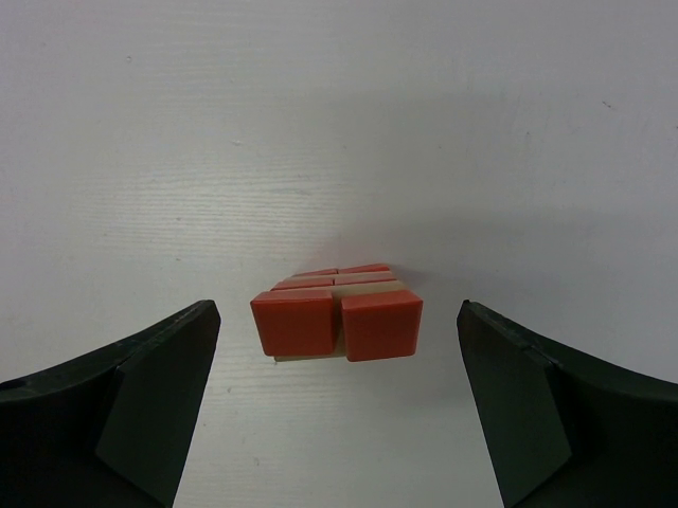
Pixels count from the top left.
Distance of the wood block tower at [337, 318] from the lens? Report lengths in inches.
6.5 inches.
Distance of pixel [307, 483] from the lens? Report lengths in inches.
10.7 inches.
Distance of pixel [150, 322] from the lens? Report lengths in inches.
10.4 inches.
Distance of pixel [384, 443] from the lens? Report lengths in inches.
10.6 inches.
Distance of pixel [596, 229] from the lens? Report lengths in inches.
10.3 inches.
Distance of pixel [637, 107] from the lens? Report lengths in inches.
10.1 inches.
